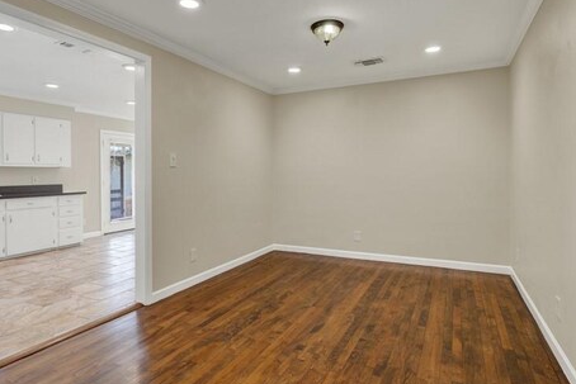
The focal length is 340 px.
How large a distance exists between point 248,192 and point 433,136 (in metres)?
2.56

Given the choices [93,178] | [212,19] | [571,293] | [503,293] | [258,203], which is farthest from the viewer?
[93,178]

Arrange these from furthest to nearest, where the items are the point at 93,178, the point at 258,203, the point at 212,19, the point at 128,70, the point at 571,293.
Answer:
the point at 93,178 > the point at 258,203 > the point at 128,70 > the point at 212,19 > the point at 571,293

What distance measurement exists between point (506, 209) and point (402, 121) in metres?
1.61

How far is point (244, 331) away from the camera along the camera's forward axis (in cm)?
272

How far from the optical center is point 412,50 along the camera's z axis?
3.55m

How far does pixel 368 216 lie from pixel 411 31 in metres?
2.48

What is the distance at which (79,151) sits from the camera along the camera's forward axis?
255 inches

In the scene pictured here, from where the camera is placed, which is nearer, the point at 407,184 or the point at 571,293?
the point at 571,293

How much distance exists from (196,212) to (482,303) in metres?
3.00

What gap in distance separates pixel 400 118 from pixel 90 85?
447 centimetres

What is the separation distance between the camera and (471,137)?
4152 mm

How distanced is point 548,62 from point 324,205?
319 centimetres

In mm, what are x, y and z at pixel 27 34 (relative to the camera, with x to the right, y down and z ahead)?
(-2483, -1502, 3118)

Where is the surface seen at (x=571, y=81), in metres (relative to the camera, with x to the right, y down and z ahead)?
(1.57, -0.62, 1.88)

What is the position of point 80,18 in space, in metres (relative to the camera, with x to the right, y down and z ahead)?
(-1.61, -1.35, 2.54)

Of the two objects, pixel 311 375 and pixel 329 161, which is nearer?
pixel 311 375

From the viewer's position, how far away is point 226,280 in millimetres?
3957

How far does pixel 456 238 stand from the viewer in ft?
14.1

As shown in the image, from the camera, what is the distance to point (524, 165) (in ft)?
10.3

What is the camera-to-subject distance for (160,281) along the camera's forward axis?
3342 millimetres

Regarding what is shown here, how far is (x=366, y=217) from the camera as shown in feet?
15.7

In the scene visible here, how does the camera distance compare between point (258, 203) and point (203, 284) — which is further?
point (258, 203)
